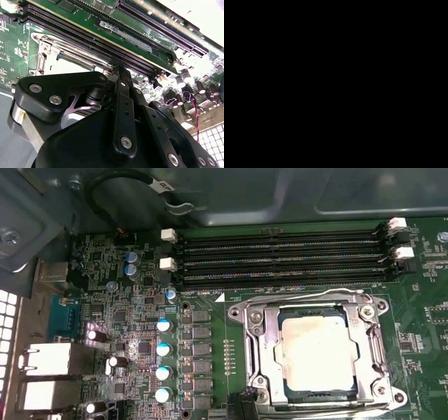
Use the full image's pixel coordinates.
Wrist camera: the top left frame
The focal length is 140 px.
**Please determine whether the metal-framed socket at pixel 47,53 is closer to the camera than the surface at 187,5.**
No

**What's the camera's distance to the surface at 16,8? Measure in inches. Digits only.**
4.2

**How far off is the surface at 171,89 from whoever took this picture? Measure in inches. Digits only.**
6.8

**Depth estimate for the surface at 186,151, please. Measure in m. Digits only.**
0.088

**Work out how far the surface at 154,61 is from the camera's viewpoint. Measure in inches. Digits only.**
4.3

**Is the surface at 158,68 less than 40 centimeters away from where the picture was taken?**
Yes

